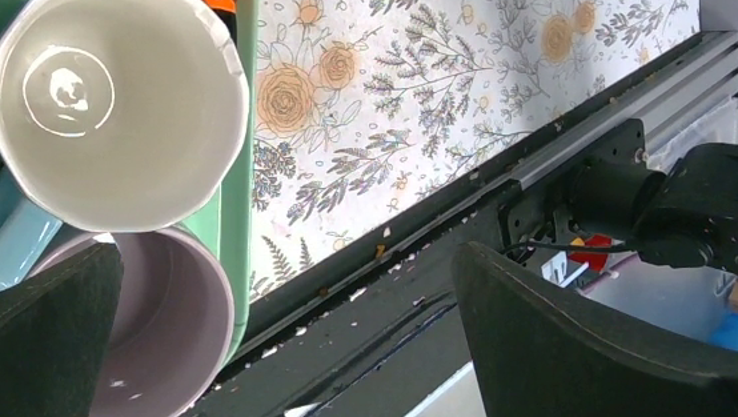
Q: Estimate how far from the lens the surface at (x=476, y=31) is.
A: Around 423 mm
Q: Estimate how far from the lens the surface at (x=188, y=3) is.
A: Around 175 mm
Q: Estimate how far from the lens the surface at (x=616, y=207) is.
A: Around 481 mm
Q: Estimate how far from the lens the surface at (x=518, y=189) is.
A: Around 482 mm
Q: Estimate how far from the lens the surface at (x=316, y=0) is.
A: Around 334 mm
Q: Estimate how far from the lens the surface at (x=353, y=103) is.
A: Around 367 mm
